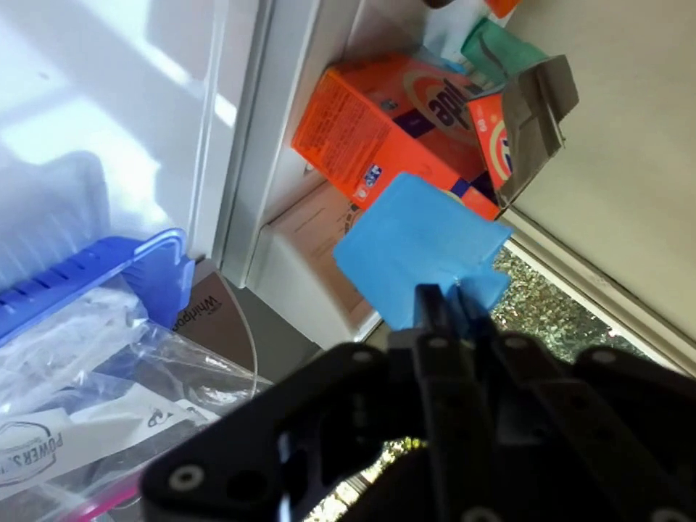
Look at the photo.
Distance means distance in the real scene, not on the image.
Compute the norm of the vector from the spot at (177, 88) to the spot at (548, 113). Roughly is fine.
Roughly 43 cm.
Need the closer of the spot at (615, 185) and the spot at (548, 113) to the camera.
The spot at (548, 113), it seems.
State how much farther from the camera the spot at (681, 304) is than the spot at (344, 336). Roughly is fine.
The gap is 49 cm.
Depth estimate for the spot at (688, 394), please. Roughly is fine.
11 cm.
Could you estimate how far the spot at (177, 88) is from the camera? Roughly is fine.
It's roughly 36 cm from the lens.
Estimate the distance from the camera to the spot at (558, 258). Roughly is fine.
133 cm, roughly.
